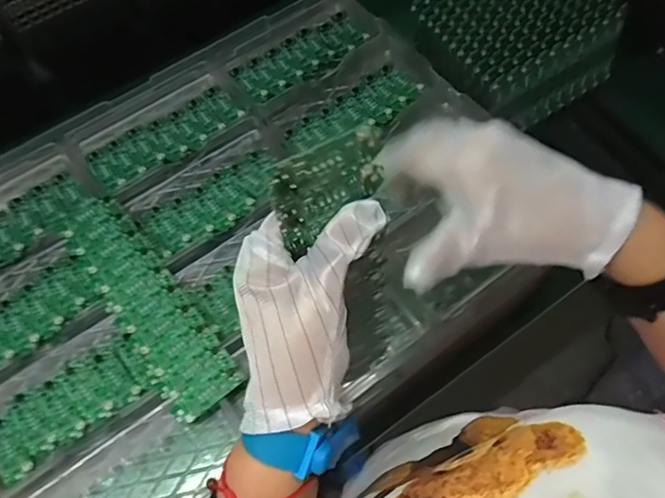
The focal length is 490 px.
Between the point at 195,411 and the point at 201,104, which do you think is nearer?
the point at 195,411

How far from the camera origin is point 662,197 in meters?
0.68

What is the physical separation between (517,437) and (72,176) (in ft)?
1.54

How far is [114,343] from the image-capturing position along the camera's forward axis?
43.1 cm

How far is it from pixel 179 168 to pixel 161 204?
0.145 feet

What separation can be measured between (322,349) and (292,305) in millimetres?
26

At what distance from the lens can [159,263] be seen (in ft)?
1.44

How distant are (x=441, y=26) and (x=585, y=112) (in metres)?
0.24

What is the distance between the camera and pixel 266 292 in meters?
0.24

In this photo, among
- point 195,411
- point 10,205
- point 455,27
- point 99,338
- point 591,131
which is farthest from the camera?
point 591,131

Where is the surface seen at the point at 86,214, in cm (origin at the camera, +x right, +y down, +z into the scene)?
(-23.0, -3.2, 46.1)

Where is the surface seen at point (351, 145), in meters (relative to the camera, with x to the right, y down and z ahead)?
(0.009, -0.048, 0.227)

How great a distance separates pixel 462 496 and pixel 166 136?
0.44 meters

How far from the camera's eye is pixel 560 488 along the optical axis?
20.7 cm

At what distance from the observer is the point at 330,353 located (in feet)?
0.78

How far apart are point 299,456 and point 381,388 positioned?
191 mm

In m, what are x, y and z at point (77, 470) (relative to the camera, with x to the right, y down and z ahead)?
(-0.202, 0.176, 0.390)

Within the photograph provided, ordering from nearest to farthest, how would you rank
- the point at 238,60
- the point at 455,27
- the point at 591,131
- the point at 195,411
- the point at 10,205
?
the point at 195,411
the point at 10,205
the point at 238,60
the point at 455,27
the point at 591,131

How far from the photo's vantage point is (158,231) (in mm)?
470

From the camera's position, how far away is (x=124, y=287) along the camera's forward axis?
42.9 cm

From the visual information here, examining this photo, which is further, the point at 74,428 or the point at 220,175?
the point at 220,175

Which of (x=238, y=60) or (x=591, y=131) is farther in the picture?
(x=591, y=131)

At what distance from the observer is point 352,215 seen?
251 millimetres
